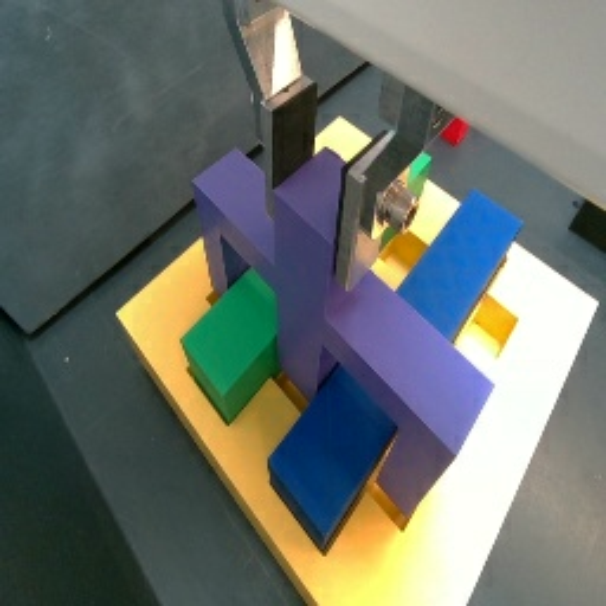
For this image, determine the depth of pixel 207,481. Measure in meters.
About 0.246 m
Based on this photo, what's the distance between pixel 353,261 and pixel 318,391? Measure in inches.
About 3.5 in
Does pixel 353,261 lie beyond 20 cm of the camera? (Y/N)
N
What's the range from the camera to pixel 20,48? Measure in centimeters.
About 27.8 cm
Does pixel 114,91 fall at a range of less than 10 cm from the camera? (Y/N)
N
